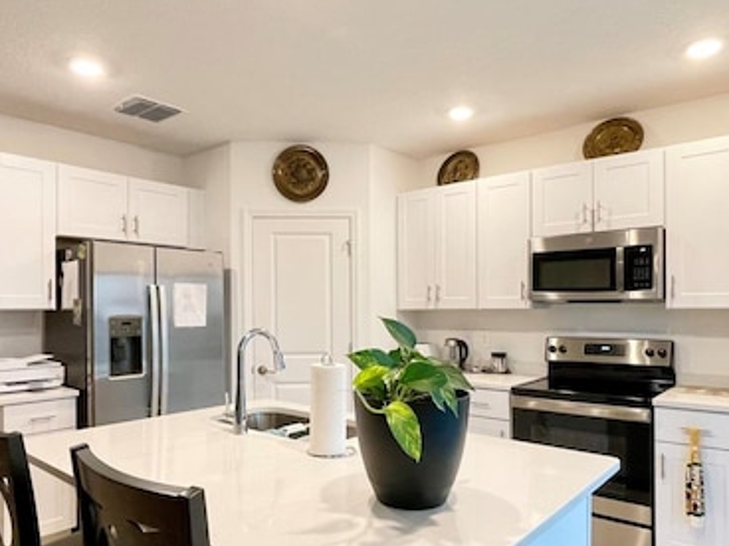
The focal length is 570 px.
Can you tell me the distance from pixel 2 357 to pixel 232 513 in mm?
2921

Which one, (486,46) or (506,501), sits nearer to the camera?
(506,501)

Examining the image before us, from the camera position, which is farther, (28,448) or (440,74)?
(440,74)

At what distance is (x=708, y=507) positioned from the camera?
2553 millimetres

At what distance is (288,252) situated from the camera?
4078 millimetres

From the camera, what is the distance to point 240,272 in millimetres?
4011

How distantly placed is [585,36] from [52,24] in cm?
229

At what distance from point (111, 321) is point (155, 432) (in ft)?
4.94

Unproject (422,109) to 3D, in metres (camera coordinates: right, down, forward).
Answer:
(0.35, -0.95, 3.53)

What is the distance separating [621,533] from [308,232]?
8.89ft

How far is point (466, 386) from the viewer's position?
1.24 m

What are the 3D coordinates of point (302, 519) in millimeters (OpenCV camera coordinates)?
(-138, 548, 1190)

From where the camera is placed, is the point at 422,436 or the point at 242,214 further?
the point at 242,214

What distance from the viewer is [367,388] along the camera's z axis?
1260 millimetres

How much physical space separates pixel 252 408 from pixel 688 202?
8.12ft

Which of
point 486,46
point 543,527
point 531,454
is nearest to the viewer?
point 543,527

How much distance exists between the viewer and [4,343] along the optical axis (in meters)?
3.47

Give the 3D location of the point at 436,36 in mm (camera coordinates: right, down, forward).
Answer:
(320, -1026, 2649)

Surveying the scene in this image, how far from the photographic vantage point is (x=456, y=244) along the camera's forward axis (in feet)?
13.0

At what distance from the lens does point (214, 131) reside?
3911 millimetres

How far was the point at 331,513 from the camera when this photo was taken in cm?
123

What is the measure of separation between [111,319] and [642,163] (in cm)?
316

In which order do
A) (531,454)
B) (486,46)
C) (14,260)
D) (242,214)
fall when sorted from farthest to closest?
1. (242,214)
2. (14,260)
3. (486,46)
4. (531,454)
